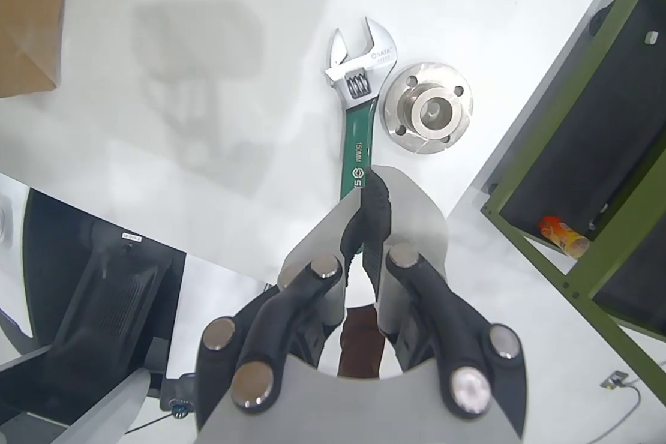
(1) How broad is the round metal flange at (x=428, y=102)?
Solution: 2.2in.
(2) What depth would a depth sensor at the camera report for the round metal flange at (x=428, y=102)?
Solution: 6.7in.
